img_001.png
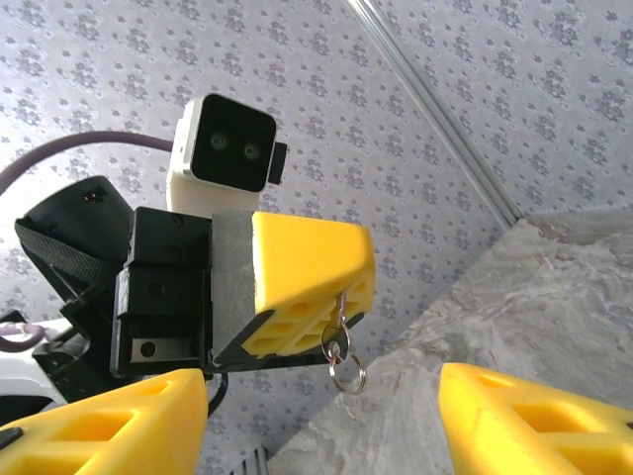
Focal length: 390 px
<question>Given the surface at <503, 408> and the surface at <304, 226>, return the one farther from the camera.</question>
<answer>the surface at <304, 226></answer>
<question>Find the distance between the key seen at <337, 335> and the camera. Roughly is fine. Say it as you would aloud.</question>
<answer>one hundred thirty-two millimetres</answer>
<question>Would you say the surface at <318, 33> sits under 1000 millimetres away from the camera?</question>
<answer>yes</answer>
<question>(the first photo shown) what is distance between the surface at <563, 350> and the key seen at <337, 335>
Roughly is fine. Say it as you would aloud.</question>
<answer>four hundred fifty-three millimetres</answer>
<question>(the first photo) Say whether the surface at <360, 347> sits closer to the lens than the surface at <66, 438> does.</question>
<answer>no</answer>
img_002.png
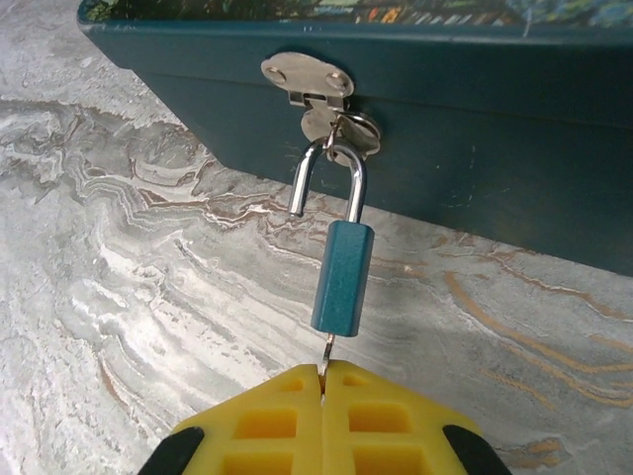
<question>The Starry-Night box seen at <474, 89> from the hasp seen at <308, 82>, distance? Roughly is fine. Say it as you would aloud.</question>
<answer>thirty-four millimetres</answer>
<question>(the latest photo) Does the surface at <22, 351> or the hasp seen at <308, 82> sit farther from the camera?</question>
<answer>the surface at <22, 351></answer>
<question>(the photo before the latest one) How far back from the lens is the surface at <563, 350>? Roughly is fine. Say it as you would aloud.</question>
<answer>four hundred sixty-four millimetres</answer>
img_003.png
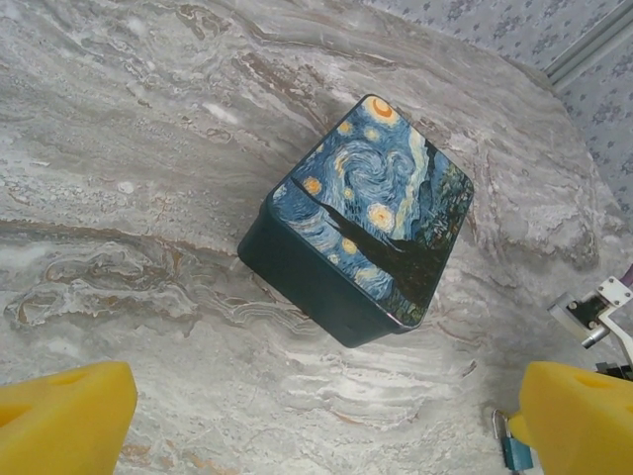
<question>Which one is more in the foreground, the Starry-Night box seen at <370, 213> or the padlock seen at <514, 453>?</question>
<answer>the Starry-Night box</answer>
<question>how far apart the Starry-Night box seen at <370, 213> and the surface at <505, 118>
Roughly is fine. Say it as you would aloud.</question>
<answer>four hundred forty-six millimetres</answer>
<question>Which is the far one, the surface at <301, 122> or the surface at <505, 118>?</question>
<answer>the surface at <505, 118></answer>
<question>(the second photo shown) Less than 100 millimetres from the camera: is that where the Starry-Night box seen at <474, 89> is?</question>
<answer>yes</answer>
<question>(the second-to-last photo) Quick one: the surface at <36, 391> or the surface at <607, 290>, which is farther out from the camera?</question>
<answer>the surface at <36, 391></answer>
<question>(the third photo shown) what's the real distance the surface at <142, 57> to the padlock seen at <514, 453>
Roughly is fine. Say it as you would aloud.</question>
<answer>four hundred sixty-two millimetres</answer>
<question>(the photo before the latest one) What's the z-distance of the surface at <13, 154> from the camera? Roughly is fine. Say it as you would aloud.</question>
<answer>two hundred forty-nine millimetres</answer>
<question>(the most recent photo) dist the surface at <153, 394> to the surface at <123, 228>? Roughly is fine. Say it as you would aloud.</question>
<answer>one hundred thirteen millimetres</answer>
